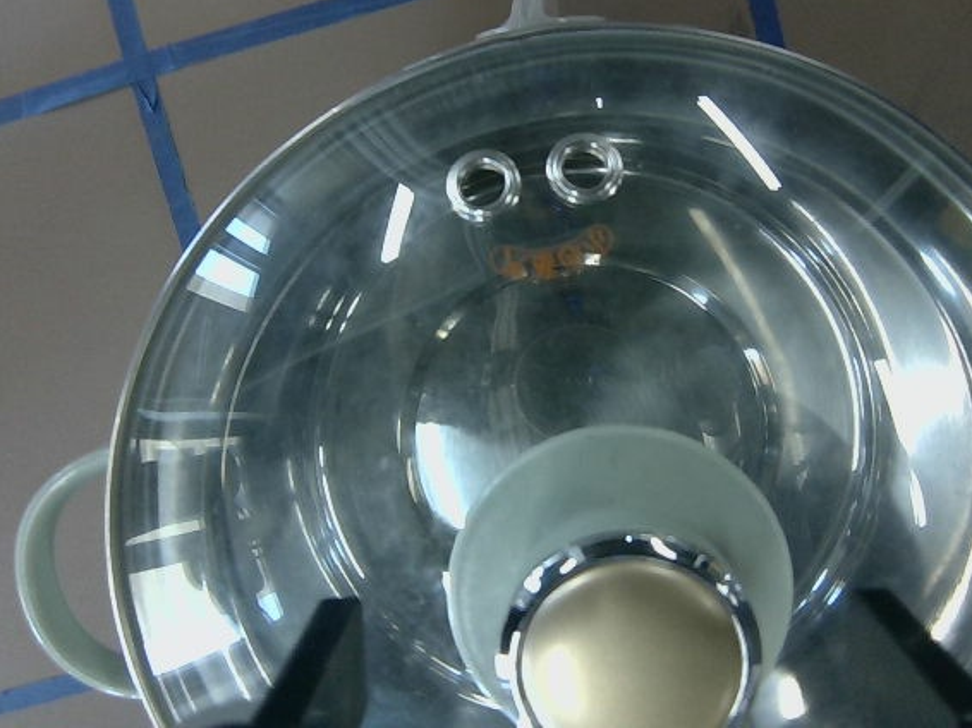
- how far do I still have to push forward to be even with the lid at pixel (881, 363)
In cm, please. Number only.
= 7
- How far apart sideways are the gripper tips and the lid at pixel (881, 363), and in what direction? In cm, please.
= 9 right
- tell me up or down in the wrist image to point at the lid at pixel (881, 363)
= up
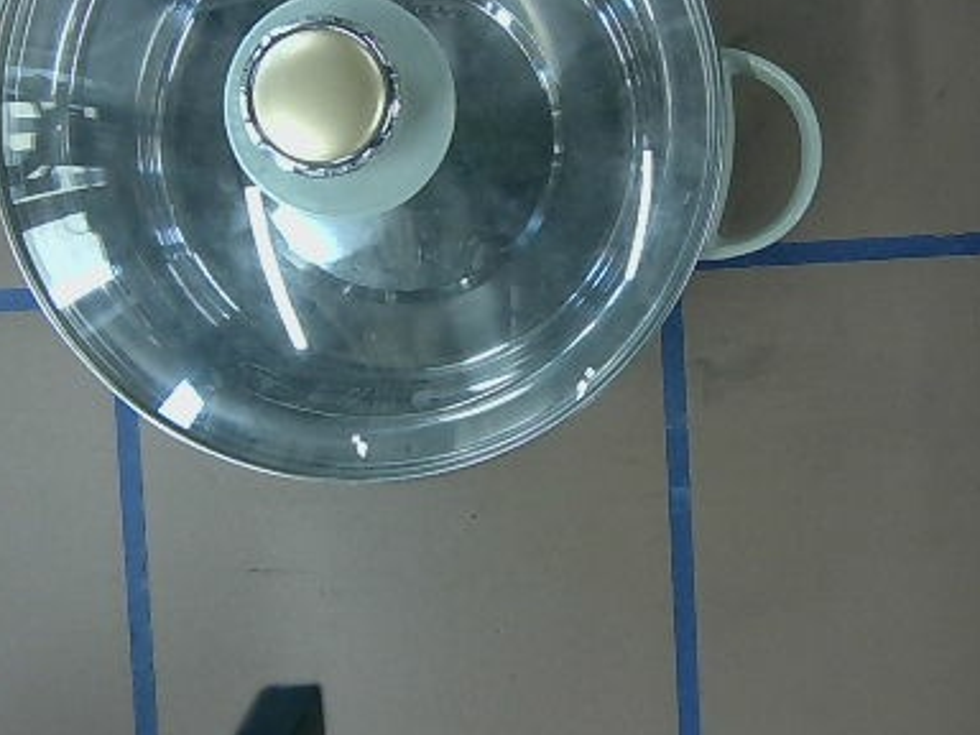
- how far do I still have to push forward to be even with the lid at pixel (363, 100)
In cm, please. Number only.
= 17
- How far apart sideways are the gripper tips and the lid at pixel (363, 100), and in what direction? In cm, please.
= 7 left
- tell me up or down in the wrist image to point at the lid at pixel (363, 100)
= up
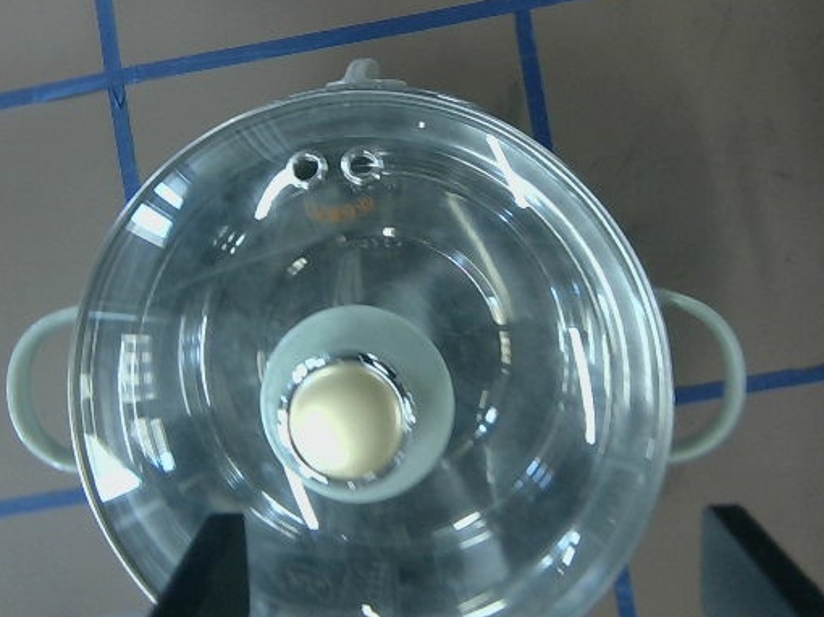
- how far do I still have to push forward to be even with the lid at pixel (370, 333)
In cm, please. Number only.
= 10
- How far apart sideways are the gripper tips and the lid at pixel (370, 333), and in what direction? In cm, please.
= 3 left
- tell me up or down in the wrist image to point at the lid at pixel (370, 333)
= up
